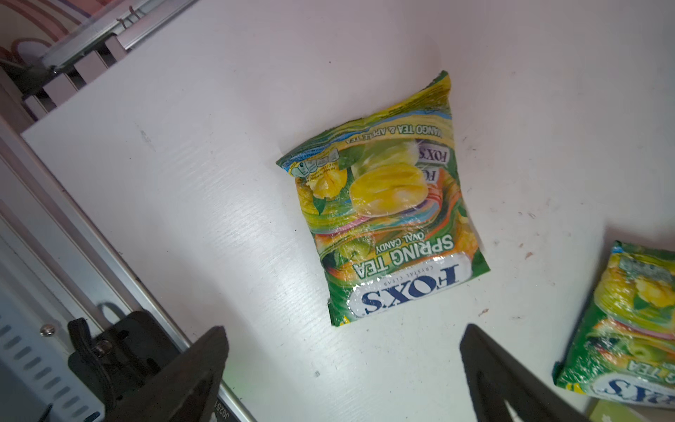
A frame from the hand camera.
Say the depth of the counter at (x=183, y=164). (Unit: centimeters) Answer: Close to 18.5 centimeters.
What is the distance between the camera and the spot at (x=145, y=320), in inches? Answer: It's 7.8 inches away.
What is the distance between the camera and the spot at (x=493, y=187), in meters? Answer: Somewhere near 0.205 meters.
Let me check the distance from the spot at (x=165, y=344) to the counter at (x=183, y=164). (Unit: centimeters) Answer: Straight line: 14.6 centimeters.
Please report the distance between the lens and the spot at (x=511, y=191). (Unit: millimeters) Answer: About 207 millimeters from the camera.
